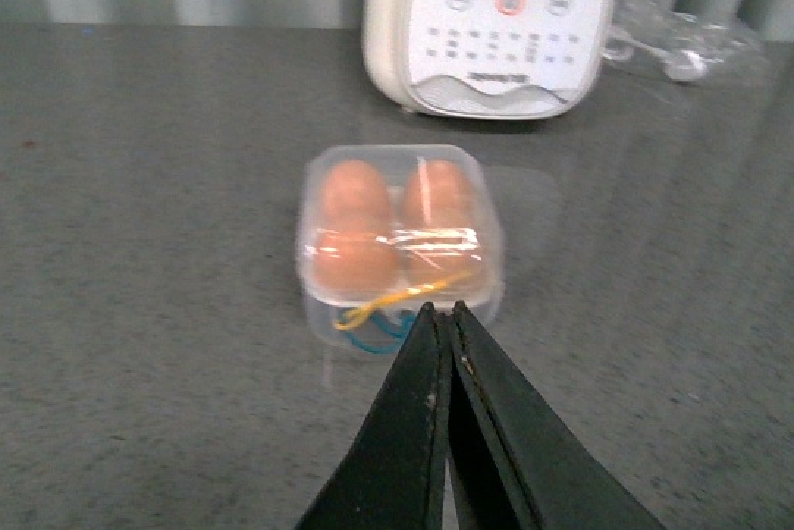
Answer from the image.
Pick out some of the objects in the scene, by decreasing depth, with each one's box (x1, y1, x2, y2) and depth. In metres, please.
brown egg: [402, 160, 474, 228]; 0.317 m
brown egg: [320, 160, 393, 226]; 0.313 m
clear plastic egg container: [296, 145, 503, 354]; 0.284 m
brown egg: [401, 210, 487, 289]; 0.275 m
brown egg: [313, 216, 399, 297]; 0.271 m

